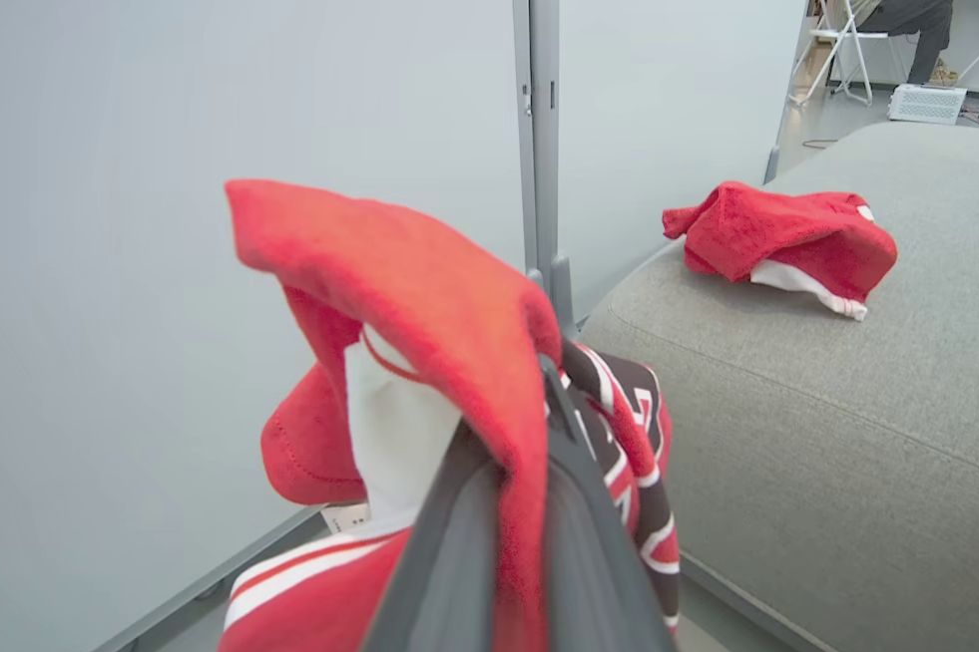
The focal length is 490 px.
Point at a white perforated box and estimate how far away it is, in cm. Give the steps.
Position in the image: (928, 103)
Edges: (890, 101), (961, 106)
Apparent span = sqrt((961 - 890)^2 + (106 - 101)^2) = 71 px
Physical span ≈ 33.3 cm
Distance = focal length * physical span / apparent span = 490 * 33.3 / 71 = 229.8 cm
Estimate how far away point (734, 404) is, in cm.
39.6
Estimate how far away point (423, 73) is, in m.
0.522
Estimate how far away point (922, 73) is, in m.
2.511
